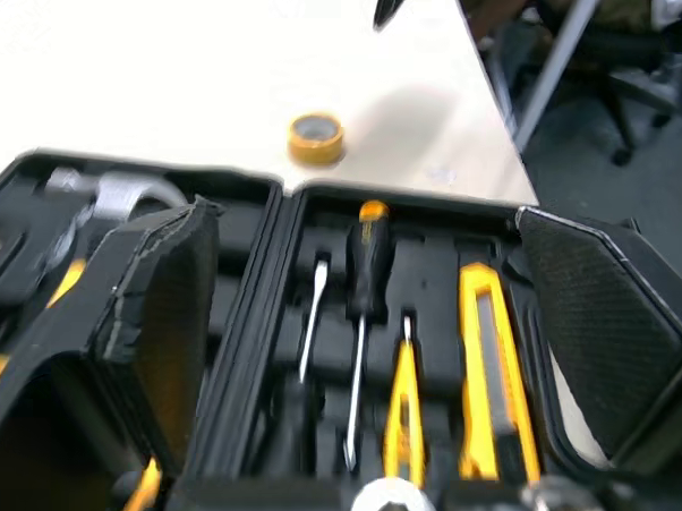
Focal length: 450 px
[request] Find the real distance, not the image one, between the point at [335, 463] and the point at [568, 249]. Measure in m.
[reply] Around 0.159 metres, point to point.
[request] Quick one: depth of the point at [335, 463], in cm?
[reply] The depth is 19.9 centimetres.
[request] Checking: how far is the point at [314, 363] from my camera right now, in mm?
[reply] About 229 millimetres from the camera.
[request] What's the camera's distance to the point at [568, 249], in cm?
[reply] Estimated at 7.9 centimetres.
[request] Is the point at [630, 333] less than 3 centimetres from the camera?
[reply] no
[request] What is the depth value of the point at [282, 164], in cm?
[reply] I'd say 37.9 centimetres.
